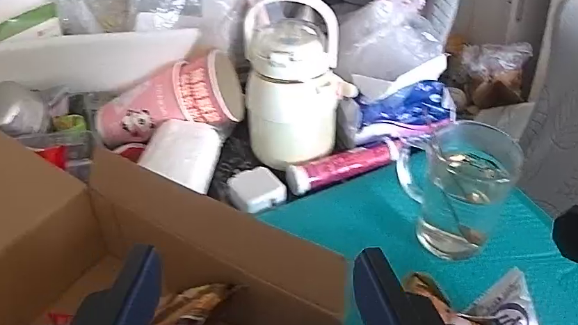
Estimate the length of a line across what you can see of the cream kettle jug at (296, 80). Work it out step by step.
Real size ≈ 9.6 cm
Endpoints: (248, 84), (338, 77)
Size in the image = √((338 − 248)² + (84 − 77)²) = 90 px
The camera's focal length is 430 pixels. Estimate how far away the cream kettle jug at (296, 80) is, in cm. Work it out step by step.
Depth = focal length × real size / size in the image = 430 × 9.6 / 90 = 45.9 cm
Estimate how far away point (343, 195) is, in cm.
43.9
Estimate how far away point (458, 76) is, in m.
1.788
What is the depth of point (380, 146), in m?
0.479
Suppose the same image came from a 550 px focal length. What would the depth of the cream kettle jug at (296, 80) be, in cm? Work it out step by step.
Depth = focal length × real size / size in the image = 550 × 9.6 / 90 = 58.7 cm
